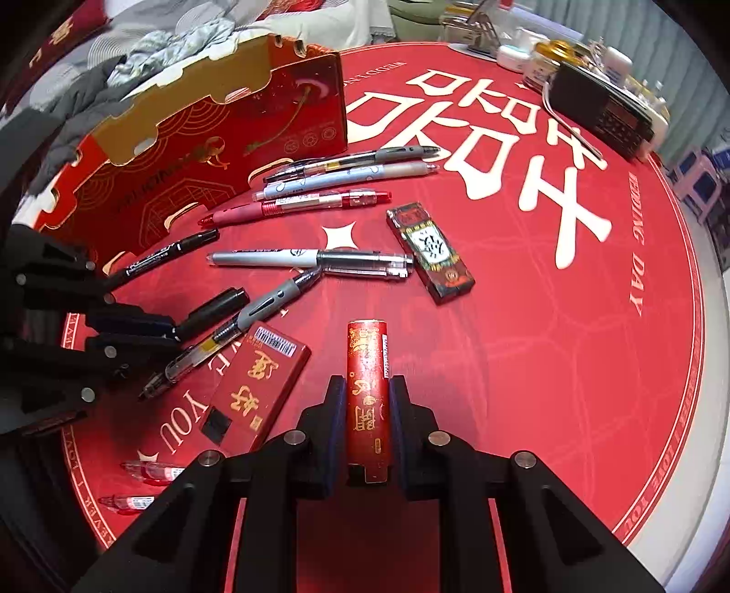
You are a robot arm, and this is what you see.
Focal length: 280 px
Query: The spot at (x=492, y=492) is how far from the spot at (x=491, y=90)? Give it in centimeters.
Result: 44.0 cm.
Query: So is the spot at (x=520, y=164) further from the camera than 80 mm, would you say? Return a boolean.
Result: True
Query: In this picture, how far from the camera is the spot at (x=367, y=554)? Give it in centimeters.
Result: 9.9 cm.
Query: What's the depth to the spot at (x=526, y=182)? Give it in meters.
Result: 0.189 m.
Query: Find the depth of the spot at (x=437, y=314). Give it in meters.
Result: 0.147 m.
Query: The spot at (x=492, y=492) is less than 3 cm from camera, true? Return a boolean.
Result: False
